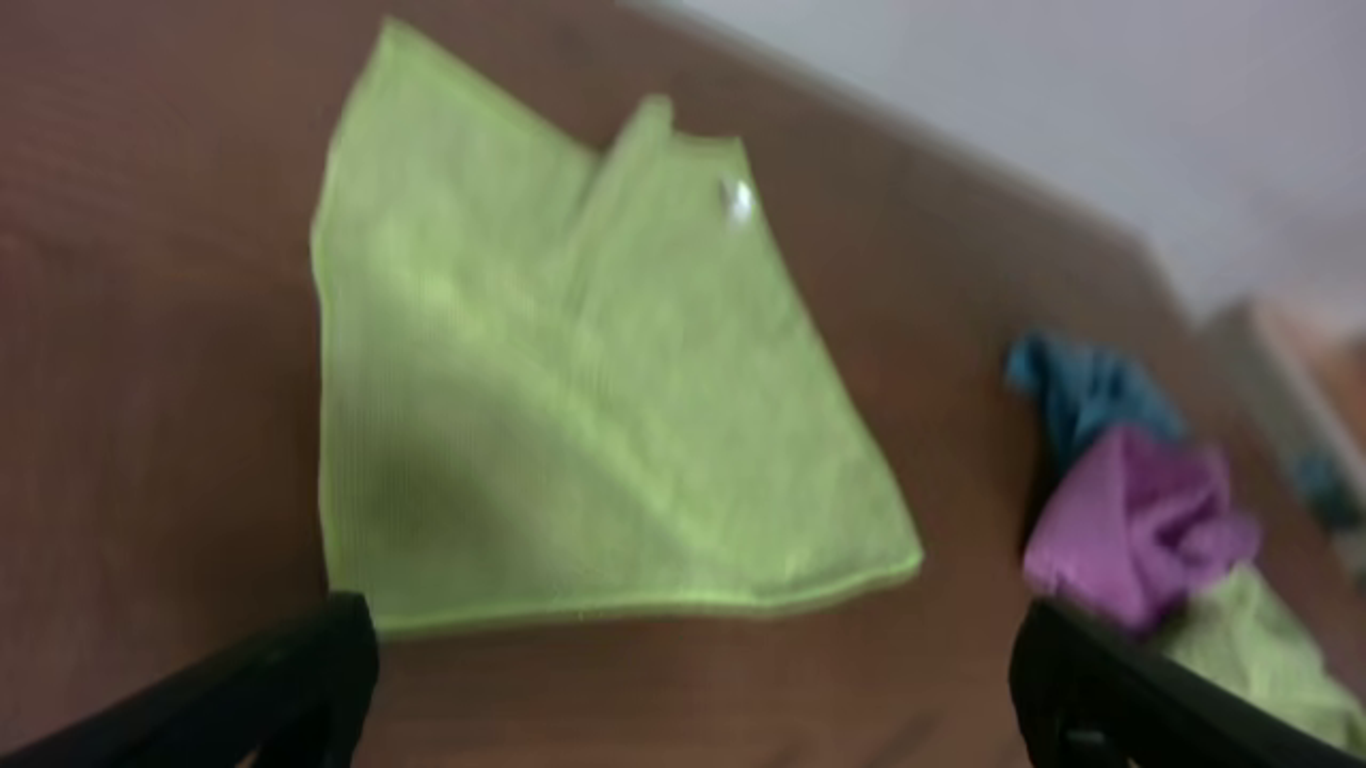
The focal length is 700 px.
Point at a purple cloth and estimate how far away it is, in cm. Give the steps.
Location: (1140, 536)
Edges: (1058, 488), (1233, 567)
Apparent span = √((1233 - 1058)² + (567 - 488)²) = 192 px
Actual span ≈ 13.2 cm
Distance from the camera = focal length × actual span / apparent span = 700 × 13.2 / 192 = 48.1 cm
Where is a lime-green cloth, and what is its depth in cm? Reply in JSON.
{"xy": [600, 451], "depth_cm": 31.1}
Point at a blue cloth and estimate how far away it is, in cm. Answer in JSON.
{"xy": [1070, 365], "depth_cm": 56.1}
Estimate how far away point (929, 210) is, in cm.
63.2
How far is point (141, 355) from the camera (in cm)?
23.3
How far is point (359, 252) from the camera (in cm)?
29.6
